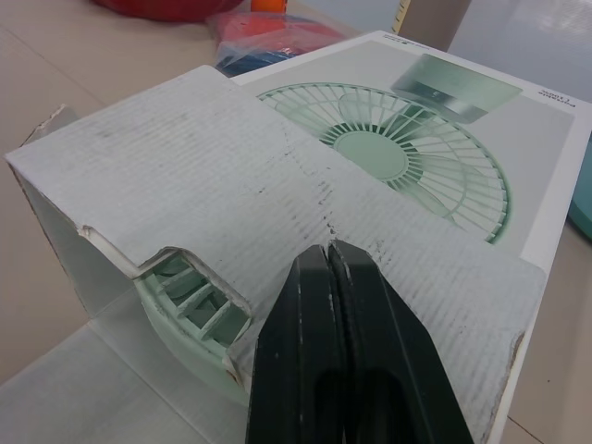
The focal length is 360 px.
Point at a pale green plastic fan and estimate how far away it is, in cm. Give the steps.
Pixel: (413, 150)
Edges: (306, 83), (508, 208)
Apparent span = sqrt((508 - 306)^2 + (208 - 83)^2) = 238 px
Actual span: about 10.3 cm
Distance from the camera = focal length * actual span / apparent span = 360 * 10.3 / 238 = 15.6 cm
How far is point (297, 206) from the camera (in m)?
0.11
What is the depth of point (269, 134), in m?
0.14
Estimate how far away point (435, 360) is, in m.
0.06
